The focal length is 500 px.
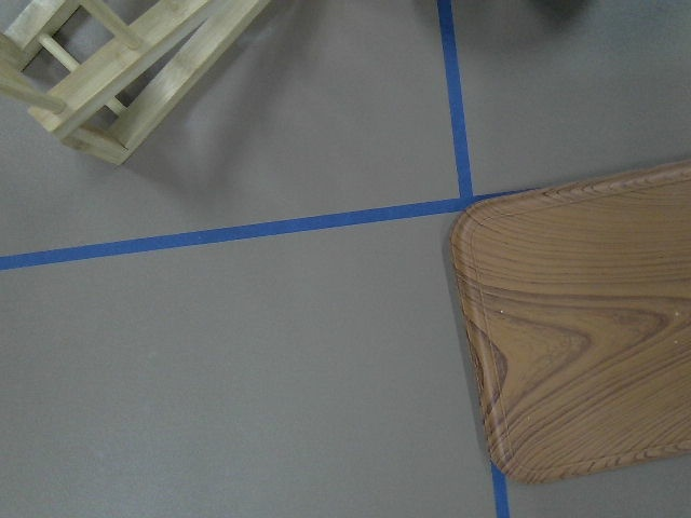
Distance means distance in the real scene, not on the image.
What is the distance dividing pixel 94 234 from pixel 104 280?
3.5cm

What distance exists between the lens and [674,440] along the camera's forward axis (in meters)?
0.374

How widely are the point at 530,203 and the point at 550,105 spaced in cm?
7.7

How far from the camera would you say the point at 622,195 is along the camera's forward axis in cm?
36.6

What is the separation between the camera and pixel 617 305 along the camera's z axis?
14.58 inches

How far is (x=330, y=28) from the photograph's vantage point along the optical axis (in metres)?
0.374

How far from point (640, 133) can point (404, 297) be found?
0.705 feet

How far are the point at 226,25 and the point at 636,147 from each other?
314 millimetres

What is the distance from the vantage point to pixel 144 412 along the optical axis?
1.274 feet

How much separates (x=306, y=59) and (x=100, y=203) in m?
0.189

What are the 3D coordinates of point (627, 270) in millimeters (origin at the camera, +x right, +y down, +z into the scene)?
(207, 6, 369)

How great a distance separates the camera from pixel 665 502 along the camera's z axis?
386 millimetres

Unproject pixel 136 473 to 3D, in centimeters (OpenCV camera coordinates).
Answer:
(-16.3, 16.5, 39.1)

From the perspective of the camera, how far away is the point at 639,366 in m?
0.372

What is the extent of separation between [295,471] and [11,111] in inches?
13.78

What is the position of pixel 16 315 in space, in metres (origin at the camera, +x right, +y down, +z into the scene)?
(-0.254, 0.041, 0.386)

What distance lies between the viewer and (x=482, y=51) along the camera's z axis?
1.226 ft

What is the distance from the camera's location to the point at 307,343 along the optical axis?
385mm
